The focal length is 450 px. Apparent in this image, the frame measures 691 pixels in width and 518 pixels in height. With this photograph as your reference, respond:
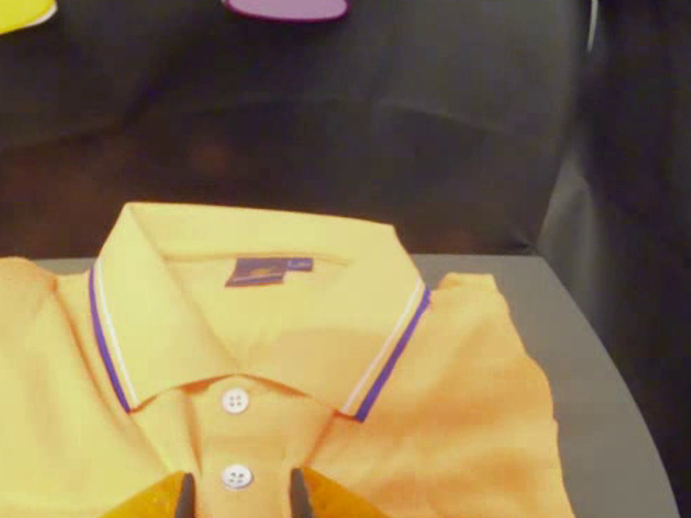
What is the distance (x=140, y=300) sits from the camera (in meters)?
0.164

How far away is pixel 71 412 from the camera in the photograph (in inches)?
4.77

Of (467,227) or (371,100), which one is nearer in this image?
(371,100)

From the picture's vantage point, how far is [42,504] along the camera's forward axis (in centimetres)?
9.0

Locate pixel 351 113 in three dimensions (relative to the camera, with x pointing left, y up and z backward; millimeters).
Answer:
(-15, 205, -527)

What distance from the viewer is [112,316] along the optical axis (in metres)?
0.156

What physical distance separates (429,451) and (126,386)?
107 millimetres

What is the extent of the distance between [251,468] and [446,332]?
0.099 metres

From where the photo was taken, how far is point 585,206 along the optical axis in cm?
51.8

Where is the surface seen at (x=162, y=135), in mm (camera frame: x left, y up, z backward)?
(211, 177, -491)

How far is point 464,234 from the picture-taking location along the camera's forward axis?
0.622 meters

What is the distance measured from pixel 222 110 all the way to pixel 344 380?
44.9cm

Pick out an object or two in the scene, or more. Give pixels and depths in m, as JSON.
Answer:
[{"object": "orange polo shirt", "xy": [0, 456], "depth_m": 0.097}, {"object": "grey table", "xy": [606, 428], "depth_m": 0.165}]

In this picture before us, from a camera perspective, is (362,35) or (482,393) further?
(362,35)

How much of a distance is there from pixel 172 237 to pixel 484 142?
456 mm

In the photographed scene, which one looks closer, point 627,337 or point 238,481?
point 238,481

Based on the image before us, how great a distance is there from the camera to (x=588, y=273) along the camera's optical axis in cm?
53.1

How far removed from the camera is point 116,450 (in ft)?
0.375
